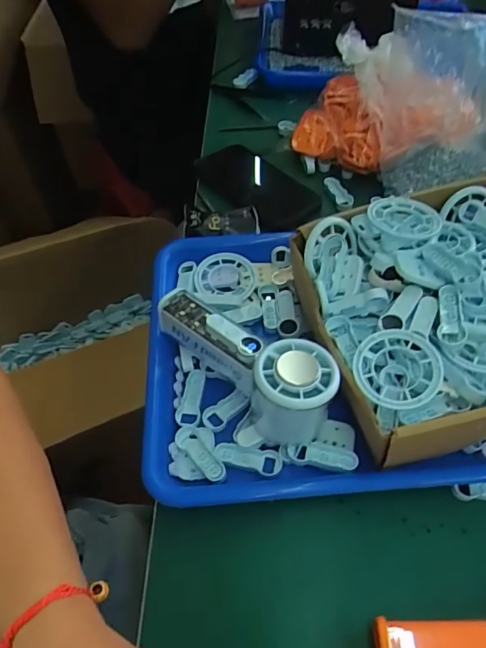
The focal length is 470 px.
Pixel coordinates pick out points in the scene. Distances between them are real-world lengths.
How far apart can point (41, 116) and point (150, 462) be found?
114.1 cm

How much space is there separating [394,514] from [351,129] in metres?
0.40

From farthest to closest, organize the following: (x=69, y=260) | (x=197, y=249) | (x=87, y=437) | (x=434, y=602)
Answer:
(x=69, y=260)
(x=87, y=437)
(x=197, y=249)
(x=434, y=602)

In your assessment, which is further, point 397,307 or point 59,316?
point 59,316

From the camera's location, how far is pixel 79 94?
3.755 feet

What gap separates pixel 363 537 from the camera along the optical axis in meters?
0.33

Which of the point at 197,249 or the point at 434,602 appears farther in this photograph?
the point at 197,249

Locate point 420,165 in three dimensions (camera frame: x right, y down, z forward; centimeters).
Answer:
(19.2, -17.2, 50.8)

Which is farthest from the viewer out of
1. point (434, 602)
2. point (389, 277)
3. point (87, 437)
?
point (87, 437)

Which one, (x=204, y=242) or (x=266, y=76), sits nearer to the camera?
(x=204, y=242)

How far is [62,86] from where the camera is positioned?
112.3 cm

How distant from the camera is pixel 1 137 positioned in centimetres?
137.6

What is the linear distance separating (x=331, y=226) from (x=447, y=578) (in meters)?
0.26

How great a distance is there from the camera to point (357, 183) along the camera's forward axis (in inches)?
21.04

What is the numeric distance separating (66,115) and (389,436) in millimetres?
1184

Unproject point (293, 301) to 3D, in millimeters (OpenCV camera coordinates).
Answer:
(46, -21, 427)

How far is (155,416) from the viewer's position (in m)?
0.35

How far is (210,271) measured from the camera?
0.45 meters

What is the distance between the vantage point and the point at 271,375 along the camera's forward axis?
315 mm

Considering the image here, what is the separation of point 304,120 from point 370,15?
0.770 feet

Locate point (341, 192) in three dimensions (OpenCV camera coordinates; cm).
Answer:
(10.7, -14.3, 51.5)

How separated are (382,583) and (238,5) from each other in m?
0.85

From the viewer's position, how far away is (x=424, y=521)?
327 mm
